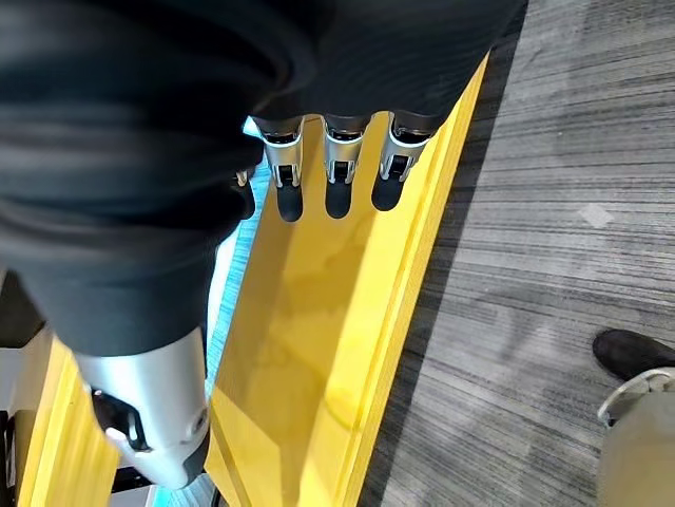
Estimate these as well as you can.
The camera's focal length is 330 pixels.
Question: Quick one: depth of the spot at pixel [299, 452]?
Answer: 0.540 meters.

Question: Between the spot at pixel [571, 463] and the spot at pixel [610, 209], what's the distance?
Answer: 0.365 meters.

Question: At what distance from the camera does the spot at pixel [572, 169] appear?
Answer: 0.520 meters.

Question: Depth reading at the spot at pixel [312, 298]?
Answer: 0.578 meters.

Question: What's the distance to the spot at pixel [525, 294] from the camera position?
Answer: 0.536 meters.

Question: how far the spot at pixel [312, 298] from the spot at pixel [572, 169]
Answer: 0.458 meters.

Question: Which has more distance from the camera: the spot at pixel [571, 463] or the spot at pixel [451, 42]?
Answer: The spot at pixel [571, 463].

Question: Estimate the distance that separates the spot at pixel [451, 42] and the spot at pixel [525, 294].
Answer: 0.565 meters.

